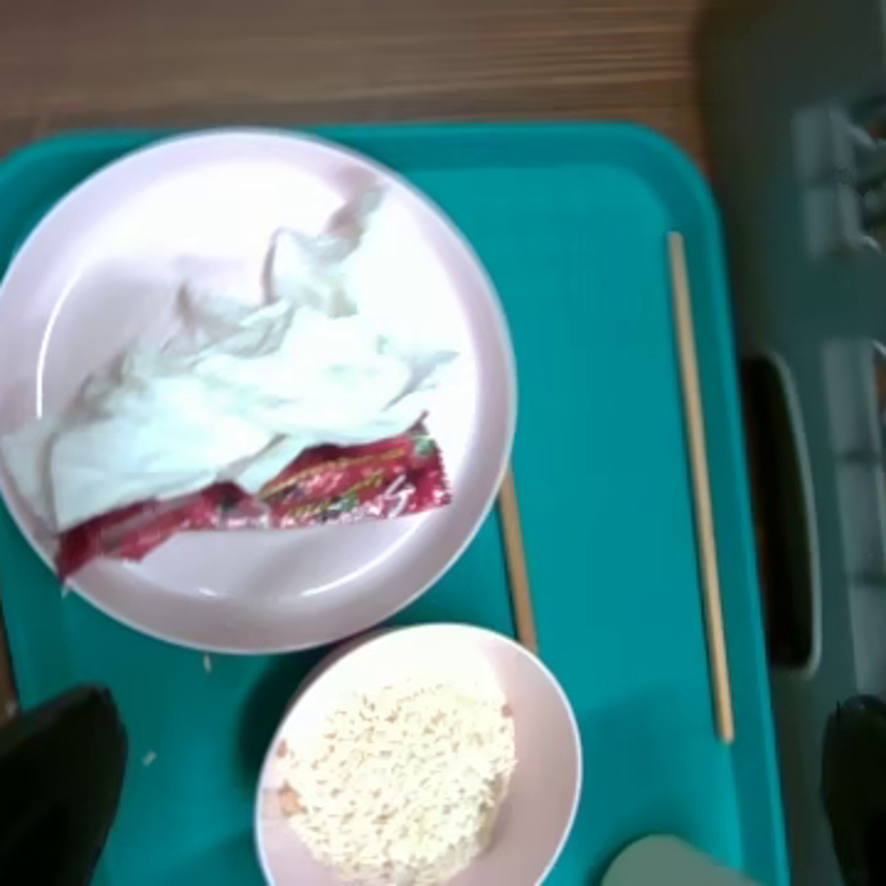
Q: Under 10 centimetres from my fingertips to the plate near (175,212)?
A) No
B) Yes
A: A
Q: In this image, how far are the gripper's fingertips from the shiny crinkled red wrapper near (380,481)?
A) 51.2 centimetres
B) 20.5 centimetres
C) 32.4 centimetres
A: B
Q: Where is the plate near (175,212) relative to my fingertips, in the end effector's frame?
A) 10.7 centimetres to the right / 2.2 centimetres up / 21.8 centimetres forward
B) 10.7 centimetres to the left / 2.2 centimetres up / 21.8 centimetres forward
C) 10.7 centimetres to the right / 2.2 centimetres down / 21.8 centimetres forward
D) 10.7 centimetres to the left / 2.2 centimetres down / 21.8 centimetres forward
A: B
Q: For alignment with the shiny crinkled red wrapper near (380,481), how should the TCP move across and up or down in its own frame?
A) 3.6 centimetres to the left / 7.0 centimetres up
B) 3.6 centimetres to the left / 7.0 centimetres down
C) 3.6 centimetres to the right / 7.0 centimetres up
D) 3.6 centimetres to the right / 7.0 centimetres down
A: B
